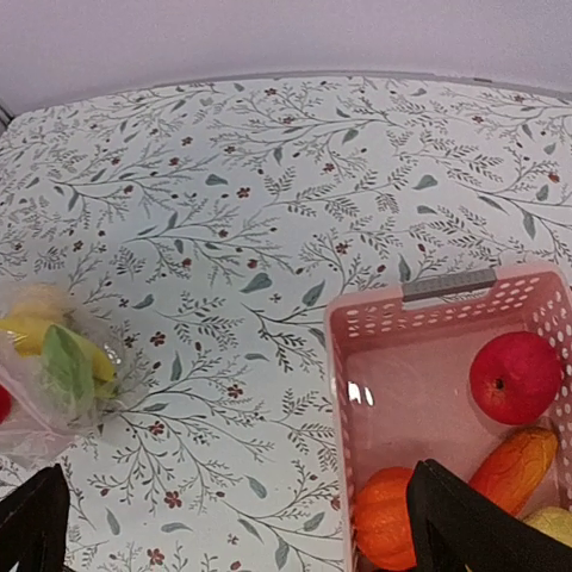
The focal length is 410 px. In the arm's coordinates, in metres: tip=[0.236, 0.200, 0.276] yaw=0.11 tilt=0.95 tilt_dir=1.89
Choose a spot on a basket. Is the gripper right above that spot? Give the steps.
Basket: pixel (402, 354)
Going straight down, the gripper lands at: (323, 477)
Offset right in the picture: about 0.082 m
Offset up in the picture: about 0.104 m
Picture right, in the arm's axes = (cos(yaw), sin(yaw)) = (cos(0.11), sin(0.11)) = (0.994, 0.110)
Picture up, in the arm's axes = (-sin(yaw), cos(yaw)) = (-0.110, 0.994)
Move = offset right * picture right + offset up * picture up = 0.082 * (0.994, 0.110) + 0.104 * (-0.110, 0.994) = (0.070, 0.112) m
New position = tip + move = (0.236, 0.200) + (0.070, 0.112) = (0.306, 0.312) m
Distance to move = sqrt(0.070^2 + 0.112^2) = 0.132 m
Lined up (within 0.02 m)? 0.132 >= 0.02, so no
